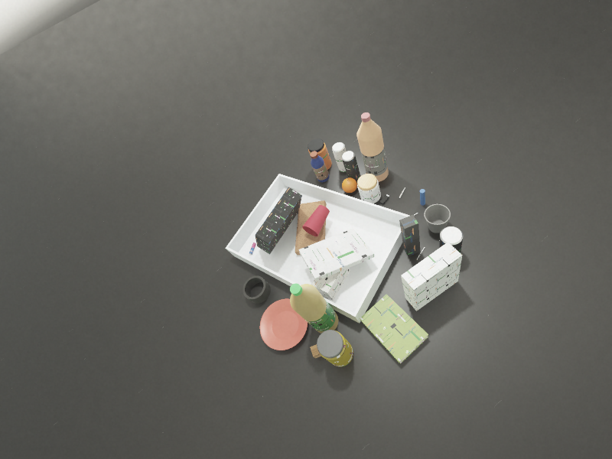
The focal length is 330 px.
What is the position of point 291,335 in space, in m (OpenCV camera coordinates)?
(-0.049, 0.364, 1.136)

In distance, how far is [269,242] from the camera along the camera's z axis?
46.58 inches

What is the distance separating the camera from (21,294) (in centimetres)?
170.3

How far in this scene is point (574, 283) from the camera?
95.5cm

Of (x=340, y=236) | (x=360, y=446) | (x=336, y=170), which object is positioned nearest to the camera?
(x=360, y=446)

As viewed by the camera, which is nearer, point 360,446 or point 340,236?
point 360,446

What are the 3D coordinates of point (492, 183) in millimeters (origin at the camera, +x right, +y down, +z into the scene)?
(672, -164, 1193)

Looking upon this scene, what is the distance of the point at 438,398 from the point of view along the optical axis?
0.917 meters

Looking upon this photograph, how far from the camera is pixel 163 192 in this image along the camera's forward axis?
1761mm

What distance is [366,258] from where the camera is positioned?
1.117 metres

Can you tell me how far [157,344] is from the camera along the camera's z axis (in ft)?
4.234

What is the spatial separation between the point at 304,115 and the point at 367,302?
1063 mm

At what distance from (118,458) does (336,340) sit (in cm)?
86.5

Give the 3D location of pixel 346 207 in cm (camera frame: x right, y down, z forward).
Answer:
(16.5, -8.8, 133.6)

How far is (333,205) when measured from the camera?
1363 mm

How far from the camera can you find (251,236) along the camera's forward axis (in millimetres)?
1415

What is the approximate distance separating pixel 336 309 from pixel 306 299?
0.246 m

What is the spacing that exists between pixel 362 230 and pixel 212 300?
652mm

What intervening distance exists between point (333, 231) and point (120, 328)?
38.56 inches

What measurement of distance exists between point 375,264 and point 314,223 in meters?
0.266

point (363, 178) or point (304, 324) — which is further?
point (363, 178)

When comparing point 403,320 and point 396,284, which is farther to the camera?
point 396,284

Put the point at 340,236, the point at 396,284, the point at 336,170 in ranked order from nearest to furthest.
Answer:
1. the point at 396,284
2. the point at 340,236
3. the point at 336,170
